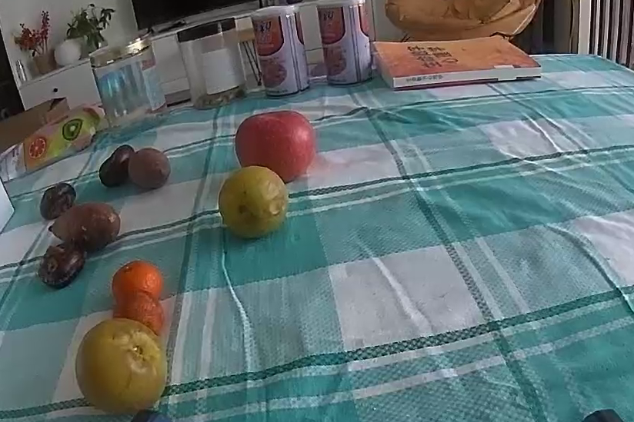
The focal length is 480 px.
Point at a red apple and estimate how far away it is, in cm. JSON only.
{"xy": [279, 141], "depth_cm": 36.5}
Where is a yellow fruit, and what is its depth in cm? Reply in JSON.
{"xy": [253, 197], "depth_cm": 30.8}
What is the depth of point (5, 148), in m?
2.211
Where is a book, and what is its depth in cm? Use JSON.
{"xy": [458, 61], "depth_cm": 57.5}
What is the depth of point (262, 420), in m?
0.210
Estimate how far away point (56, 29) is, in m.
2.265
